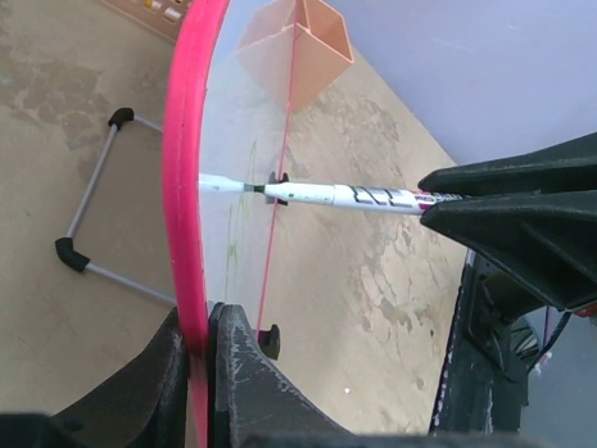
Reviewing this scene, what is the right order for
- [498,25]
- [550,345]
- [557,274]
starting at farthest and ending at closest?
[498,25]
[550,345]
[557,274]

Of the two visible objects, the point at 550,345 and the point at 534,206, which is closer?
the point at 534,206

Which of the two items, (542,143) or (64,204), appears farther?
(542,143)

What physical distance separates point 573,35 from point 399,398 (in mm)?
580

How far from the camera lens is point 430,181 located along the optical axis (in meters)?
0.249

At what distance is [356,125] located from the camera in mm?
732

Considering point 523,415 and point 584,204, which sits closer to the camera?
point 584,204

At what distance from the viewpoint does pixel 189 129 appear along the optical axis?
0.094 m

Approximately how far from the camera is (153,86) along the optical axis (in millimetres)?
487

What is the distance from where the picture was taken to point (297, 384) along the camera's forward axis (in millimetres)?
434

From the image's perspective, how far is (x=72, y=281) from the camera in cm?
33.9

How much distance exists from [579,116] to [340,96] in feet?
1.212

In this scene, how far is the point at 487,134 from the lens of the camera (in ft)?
2.985

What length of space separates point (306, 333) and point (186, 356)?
37.1cm

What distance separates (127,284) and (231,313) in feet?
0.815

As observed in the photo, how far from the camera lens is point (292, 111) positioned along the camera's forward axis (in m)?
0.630

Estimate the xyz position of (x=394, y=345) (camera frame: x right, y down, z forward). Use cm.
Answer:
(9.2, 11.9, 54.8)

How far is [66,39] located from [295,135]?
0.867 feet

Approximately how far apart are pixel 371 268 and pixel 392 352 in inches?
3.55

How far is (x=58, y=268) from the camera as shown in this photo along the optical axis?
336mm

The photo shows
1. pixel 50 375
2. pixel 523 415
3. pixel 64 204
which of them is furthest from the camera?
pixel 523 415

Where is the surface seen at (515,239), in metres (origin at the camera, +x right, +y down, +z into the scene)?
(0.092, 0.007, 0.246)

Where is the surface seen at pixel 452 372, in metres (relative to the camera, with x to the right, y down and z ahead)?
(0.156, 0.153, 0.585)
